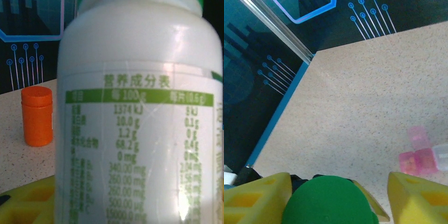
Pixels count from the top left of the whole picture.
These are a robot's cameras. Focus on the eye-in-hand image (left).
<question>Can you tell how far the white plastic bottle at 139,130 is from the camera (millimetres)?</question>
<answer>About 43mm</answer>
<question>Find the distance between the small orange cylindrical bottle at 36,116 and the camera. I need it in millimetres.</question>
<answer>About 326mm</answer>
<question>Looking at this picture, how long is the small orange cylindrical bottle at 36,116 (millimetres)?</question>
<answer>About 118mm</answer>
